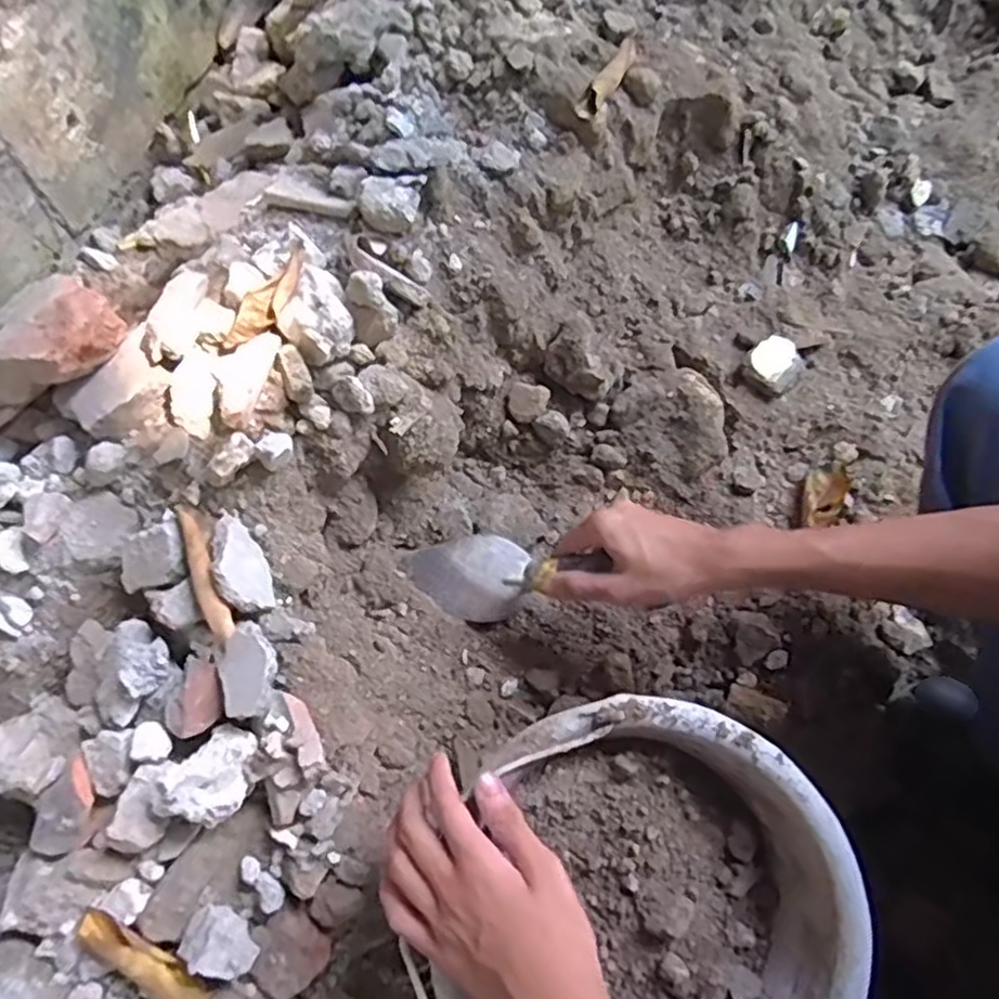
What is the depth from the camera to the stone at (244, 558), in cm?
50.0
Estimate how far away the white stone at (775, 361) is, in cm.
69.6
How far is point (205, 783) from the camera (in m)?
0.456
